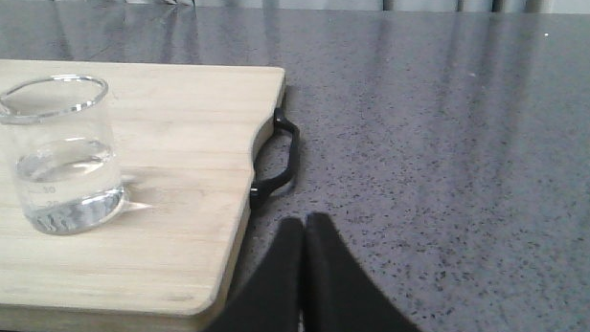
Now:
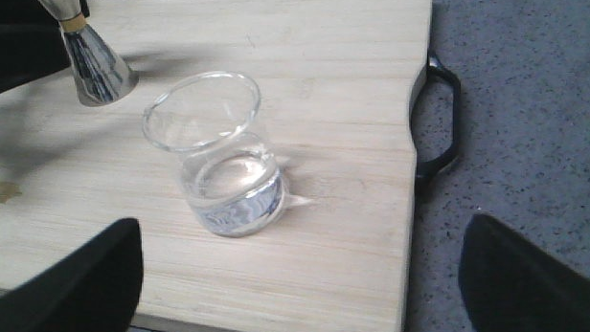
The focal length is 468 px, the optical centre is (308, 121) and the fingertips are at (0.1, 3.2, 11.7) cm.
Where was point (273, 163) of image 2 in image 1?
[114, 165]
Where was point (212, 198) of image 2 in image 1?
[45, 185]
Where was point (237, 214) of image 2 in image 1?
[70, 215]
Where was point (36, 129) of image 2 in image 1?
out of view
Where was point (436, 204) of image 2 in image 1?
[269, 217]
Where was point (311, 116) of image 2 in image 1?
[163, 147]
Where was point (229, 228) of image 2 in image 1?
[60, 227]
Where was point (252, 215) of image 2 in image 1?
[86, 217]
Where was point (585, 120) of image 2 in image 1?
[394, 161]
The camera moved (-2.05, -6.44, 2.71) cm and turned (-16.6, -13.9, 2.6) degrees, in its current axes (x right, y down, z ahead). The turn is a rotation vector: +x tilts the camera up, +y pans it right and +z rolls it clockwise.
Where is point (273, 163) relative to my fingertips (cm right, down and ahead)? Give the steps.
Match in image 1: (114, 165)
Lens distortion: small
Without the rotation = (114, 165) rotated by (16.6, 13.9, -2.6) degrees = (235, 35)
Shift in y = 35 - 163 = -128 px
Pixels from centre = 35 - 121 = -86 px
Depth = (focal length * move down - pixels from centre * move ahead) / shift = (468 * (-6.44) - (-86) * 2.71) / (-128) = (-3013.92 - (-233.06)) / (-128) = -2780.86 / (-128) = 21.7 cm
Right of the camera = (x - centre x) * depth / focal length = (273 - 308) * 21.7 / 468 = -1.6 cm
Down from the camera = (y - centre y) * depth / focal length = (163 - 121) * 21.7 / 468 = 1.9 cm
From the fingertips = (right, down, depth) - fingertips = (-1.6, 1.9, 21.7) - (0.1, 3.2, 11.7) = (-1.7, -1.3, 10.0) cm
Between the fingers? no
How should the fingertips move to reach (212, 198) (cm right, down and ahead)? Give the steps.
Match in image 1: (45, 185)
Lens distortion: small
Without the rotation = (45, 185) rotated by (16.6, 13.9, -2.6) degrees = (179, 57)
Shift in y = 57 - 198 = -141 px
Pixels from centre = 57 - 121 = -64 px
Depth = (focal length * move down - pixels from centre * move ahead) / shift = (468 * (-6.44) - (-64) * 2.71) / (-141) = (-3013.92 - (-173.44)) / (-141) = -2840.48 / (-141) = 20.1 cm
Right of the camera = (x - centre x) * depth / focal length = (212 - 308) * 20.1 / 468 = -4.1 cm
Down from the camera = (y - centre y) * depth / focal length = (198 - 121) * 20.1 / 468 = 3.3 cm
From the fingertips = (right, down, depth) - fingertips = (-4.1, 3.3, 20.1) - (0.1, 3.2, 11.7) = (-4.2, 0.1, 8.4) cm
Between the fingers? no
